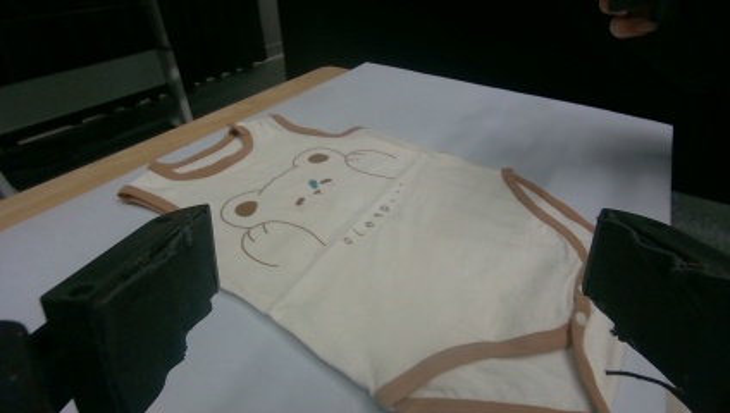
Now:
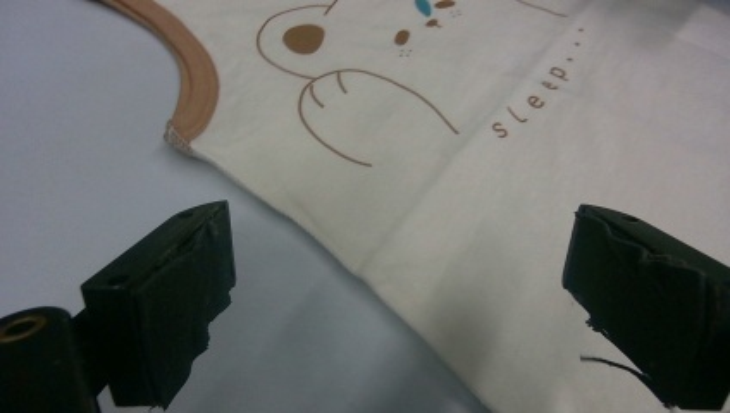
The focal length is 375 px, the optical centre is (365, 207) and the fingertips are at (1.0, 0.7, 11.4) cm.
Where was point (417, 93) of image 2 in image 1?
[305, 228]
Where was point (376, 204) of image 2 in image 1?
[278, 282]
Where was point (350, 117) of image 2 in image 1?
[268, 245]
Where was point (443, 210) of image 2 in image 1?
[312, 281]
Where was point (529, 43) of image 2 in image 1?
[370, 195]
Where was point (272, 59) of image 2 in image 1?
[228, 221]
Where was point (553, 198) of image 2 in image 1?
[372, 270]
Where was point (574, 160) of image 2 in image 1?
[385, 251]
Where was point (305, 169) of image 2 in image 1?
[243, 271]
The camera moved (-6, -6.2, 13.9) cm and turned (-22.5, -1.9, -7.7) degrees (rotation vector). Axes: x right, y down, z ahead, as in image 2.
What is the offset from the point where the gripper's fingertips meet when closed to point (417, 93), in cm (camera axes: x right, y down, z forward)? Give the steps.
Match in image 1: (305, 228)
Lens distortion: small
With the camera's turn undone = (305, 228) rotated by (22.5, 1.9, 7.7) degrees = (322, 68)
Shift in x = 322 - 417 = -95 px
Pixels from centre = 322 - 365 = -43 px
Depth = (focal length * move right - pixels from centre * move ahead) / shift = (375 * (-6) - (-43) * 13.9) / (-95) = (-2250 - (-597.7)) / (-95) = -1652.3 / (-95) = 17.4 cm
Right of the camera = (x - centre x) * depth / focal length = (417 - 365) * 17.4 / 375 = 2.4 cm
Down from the camera = (y - centre y) * depth / focal length = (93 - 207) * 17.4 / 375 = -5.3 cm
Offset = (right, down, depth) - fingertips = (2.4, -5.3, 17.4) - (1.0, 0.7, 11.4) = (1.4, -6.0, 6.0) cm
Would the fingertips close on that exact spot? no
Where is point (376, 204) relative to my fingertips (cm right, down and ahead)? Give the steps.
Match in image 1: (278, 282)
Lens distortion: small
With the camera's turn undone = (278, 282) rotated by (22.5, 1.9, 7.7) degrees = (291, 122)
Shift in x = 291 - 376 = -85 px
Pixels from centre = 291 - 365 = -74 px
Depth = (focal length * move right - pixels from centre * move ahead) / shift = (375 * (-6) - (-74) * 13.9) / (-85) = (-2250 - (-1028.6)) / (-85) = -1221.4 / (-85) = 14.4 cm
Right of the camera = (x - centre x) * depth / focal length = (376 - 365) * 14.4 / 375 = 0.4 cm
Down from the camera = (y - centre y) * depth / focal length = (204 - 207) * 14.4 / 375 = -0.1 cm
Offset = (right, down, depth) - fingertips = (0.4, -0.1, 14.4) - (1.0, 0.7, 11.4) = (-0.6, -0.8, 3.0) cm
Would the fingertips close on that exact spot? no
